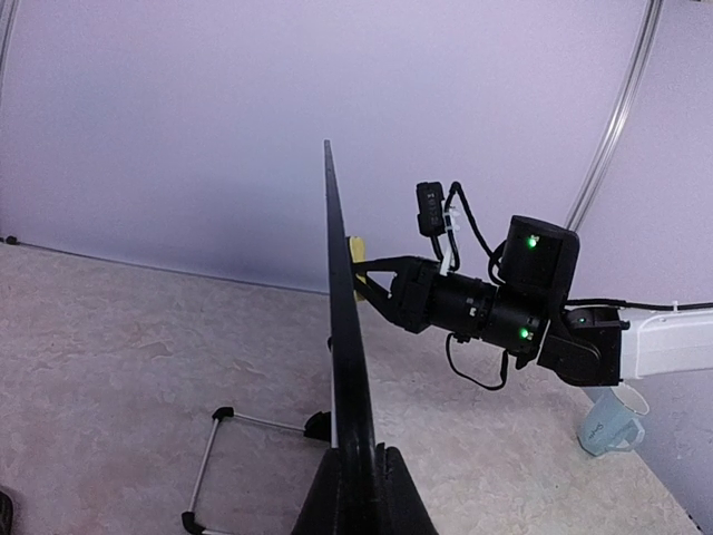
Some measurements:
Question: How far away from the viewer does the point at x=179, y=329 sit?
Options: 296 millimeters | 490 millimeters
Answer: 490 millimeters

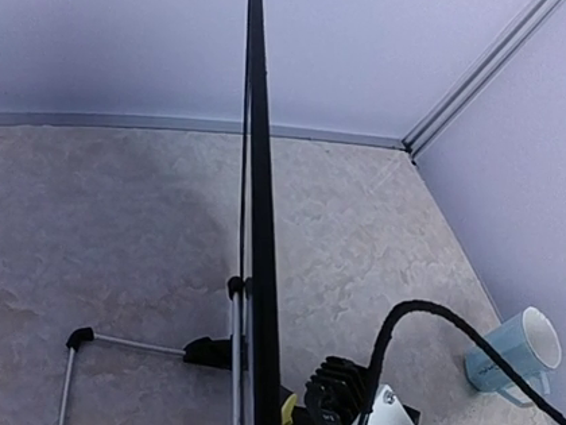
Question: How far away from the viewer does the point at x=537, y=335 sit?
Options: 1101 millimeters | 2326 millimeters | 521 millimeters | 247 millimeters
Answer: 521 millimeters

